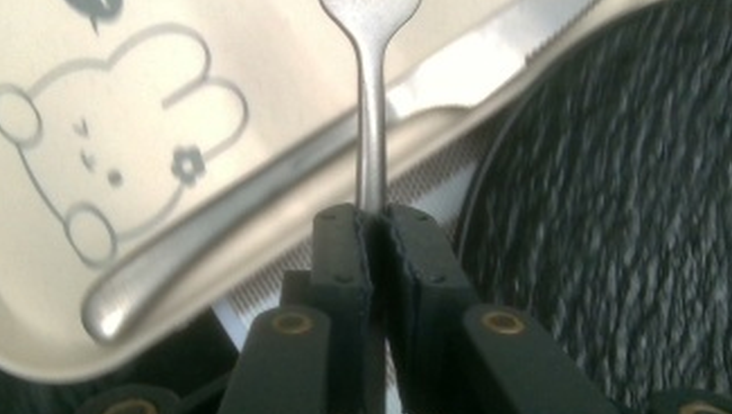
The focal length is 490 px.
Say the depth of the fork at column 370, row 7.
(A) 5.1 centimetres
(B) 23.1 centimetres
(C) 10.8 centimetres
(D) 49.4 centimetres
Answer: (C)
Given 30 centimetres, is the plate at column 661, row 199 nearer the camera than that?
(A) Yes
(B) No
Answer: (A)
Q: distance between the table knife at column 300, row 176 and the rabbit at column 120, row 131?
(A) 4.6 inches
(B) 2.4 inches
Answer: (B)
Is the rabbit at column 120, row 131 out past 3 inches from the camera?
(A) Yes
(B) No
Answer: (A)
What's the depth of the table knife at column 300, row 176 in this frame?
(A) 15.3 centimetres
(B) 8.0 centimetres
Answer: (A)
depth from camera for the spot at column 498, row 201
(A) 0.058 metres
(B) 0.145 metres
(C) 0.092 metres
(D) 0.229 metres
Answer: (B)
